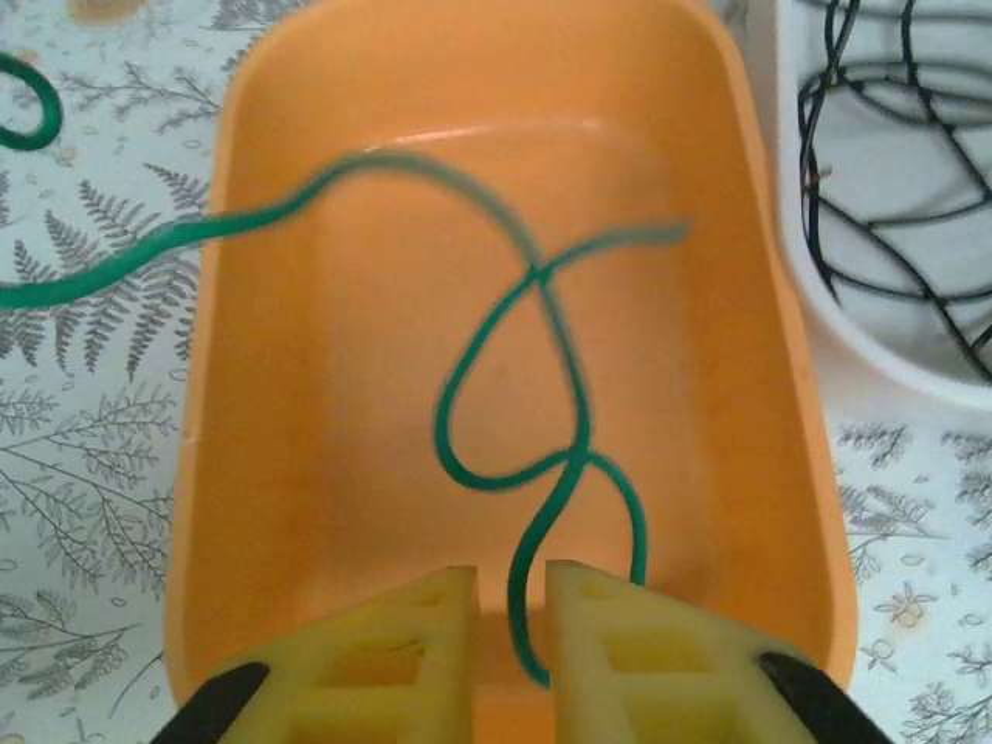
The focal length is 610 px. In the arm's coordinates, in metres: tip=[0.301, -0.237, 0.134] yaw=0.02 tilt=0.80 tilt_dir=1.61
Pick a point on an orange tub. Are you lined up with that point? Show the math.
Orange tub: at (309, 389)
Spot straight below the gripper: (521, 592)
Error right in the picture ≈ -0.075 m
Error up in the picture ≈ 0.070 m
Picture right, in the arm's axes = (cos(yaw), sin(yaw)) = (cos(0.02), sin(0.02)) = (1.000, 0.020)
Picture up, in the arm's axes = (-sin(yaw), cos(yaw)) = (-0.020, 1.000)
Move = error right * picture right + error up * picture up = -0.075 * (1.000, 0.020) + 0.070 * (-0.020, 1.000) = (-0.076, 0.069) m
Goal = tip + move = (0.301, -0.237) + (-0.076, 0.069) = (0.225, -0.168) m
Distance to move = sqrt((-0.076)^2 + 0.069^2) = 0.103 m
Lined up (within 0.02 m)? 0.103 >= 0.02, so no
